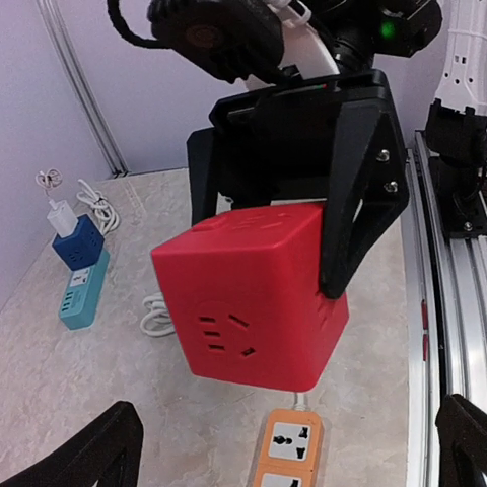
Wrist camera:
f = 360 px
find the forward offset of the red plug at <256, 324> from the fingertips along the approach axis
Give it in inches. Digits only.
1.3
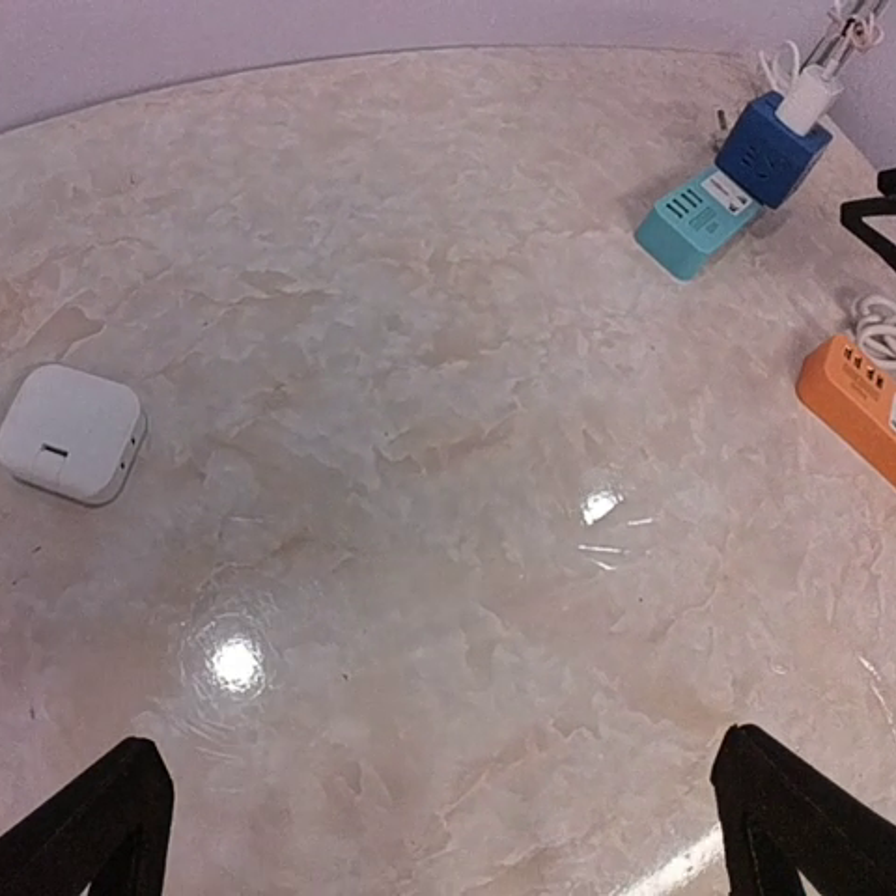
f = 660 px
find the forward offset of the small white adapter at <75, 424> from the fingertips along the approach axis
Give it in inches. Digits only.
7.3
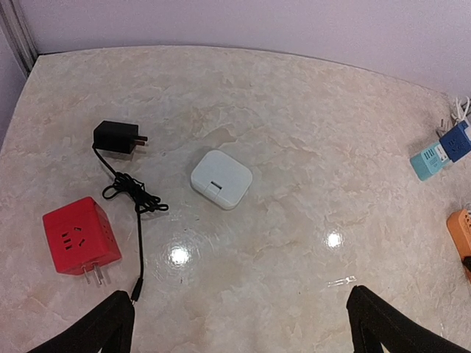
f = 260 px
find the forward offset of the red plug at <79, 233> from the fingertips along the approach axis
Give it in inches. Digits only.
4.0
